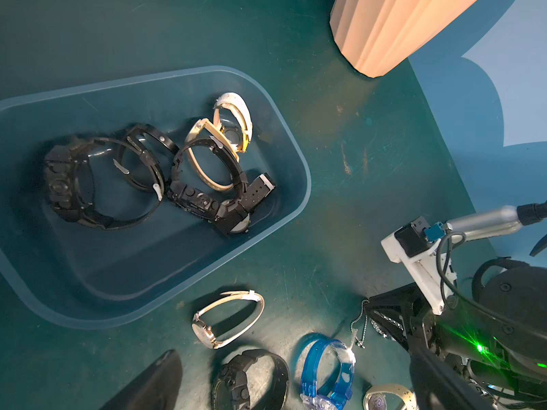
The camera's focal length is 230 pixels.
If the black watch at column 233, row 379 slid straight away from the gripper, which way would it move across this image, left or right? left
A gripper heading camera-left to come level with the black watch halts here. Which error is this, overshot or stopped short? stopped short
